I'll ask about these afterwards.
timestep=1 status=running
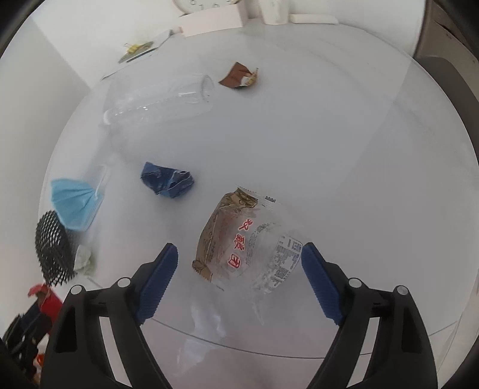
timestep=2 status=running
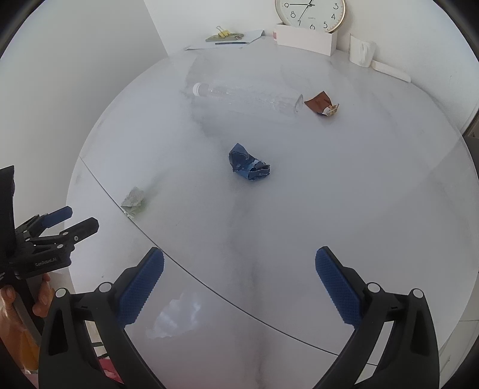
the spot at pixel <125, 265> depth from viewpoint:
24.4 centimeters
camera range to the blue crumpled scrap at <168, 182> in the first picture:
20.7 centimeters
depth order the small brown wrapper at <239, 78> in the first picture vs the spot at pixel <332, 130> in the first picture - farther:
the small brown wrapper at <239, 78> in the first picture
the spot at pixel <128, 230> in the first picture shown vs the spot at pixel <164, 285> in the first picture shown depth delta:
12.6 centimeters
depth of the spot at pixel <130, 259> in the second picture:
24.7 centimeters
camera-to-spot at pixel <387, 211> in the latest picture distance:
20.8 centimeters
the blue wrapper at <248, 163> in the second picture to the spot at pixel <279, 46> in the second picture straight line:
52.7 centimeters
